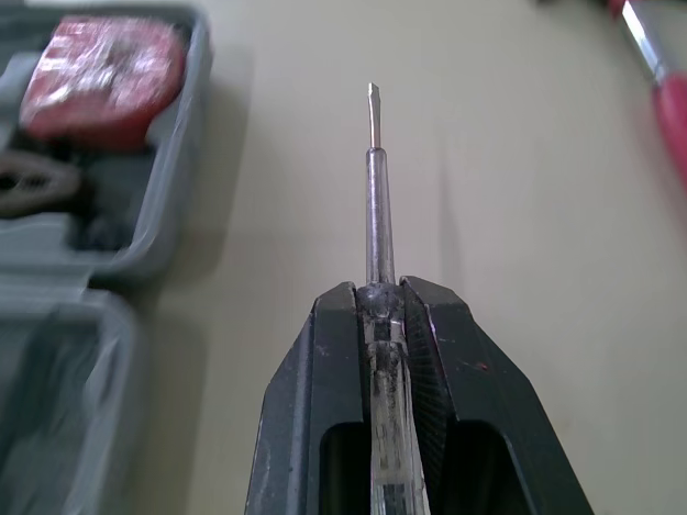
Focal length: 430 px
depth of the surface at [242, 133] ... 16.5 centimetres
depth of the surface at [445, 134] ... 16.5 centimetres
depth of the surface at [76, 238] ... 13.9 centimetres
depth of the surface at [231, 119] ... 16.9 centimetres
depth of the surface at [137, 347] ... 11.9 centimetres
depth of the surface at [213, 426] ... 12.0 centimetres
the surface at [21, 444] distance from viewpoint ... 11.4 centimetres
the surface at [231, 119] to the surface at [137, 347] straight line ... 9.4 centimetres
